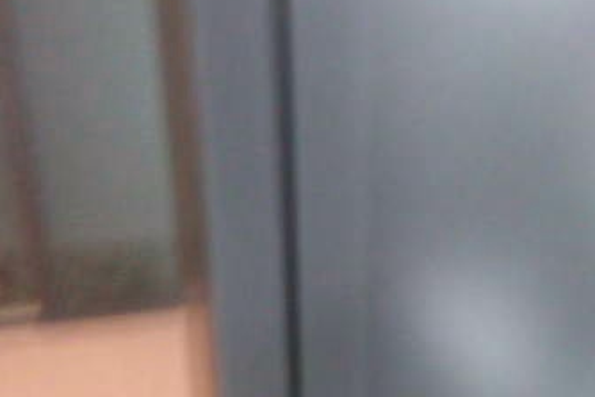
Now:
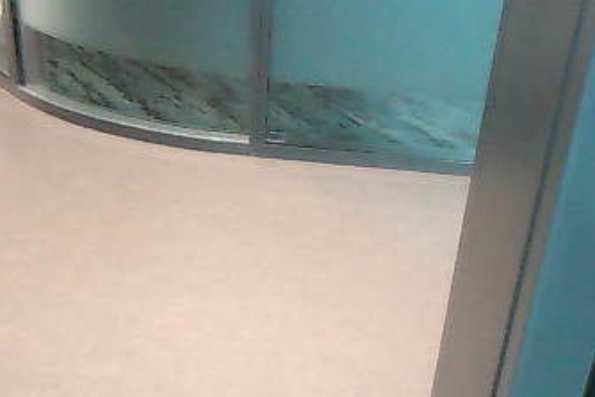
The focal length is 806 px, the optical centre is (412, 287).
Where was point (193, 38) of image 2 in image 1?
out of view
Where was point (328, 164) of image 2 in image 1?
[131, 321]
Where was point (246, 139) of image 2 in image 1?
[39, 313]
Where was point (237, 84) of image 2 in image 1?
[20, 262]
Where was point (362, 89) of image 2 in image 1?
[151, 243]
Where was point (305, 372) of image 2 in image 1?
out of view
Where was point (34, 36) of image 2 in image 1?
out of view
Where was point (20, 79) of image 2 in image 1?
out of view
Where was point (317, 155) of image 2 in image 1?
[118, 314]
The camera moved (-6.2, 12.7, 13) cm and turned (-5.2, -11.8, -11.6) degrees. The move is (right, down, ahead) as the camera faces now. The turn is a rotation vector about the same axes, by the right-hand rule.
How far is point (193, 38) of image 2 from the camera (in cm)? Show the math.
Match in image 1: out of view, so can't triangulate
Depth by eye ≈ 226.4 cm
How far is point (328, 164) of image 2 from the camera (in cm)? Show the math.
Match in image 1: (131, 321)
Lens distortion: small
With the camera's turn undone = (131, 321) rotated by (5.2, 11.8, 11.6) degrees = (312, 210)
Parallax in y = 210 − 164 = 46 px
Pixels from centre = 210 − 287 = -77 px
Depth = (focal length × move down − pixels from centre × move ahead) ÷ parallax = (806 × 12.7 − (-77) × 13) ÷ 46 = (10236.2 − (-1001)) ÷ 46 = 11237.2 ÷ 46 = 244.3 cm
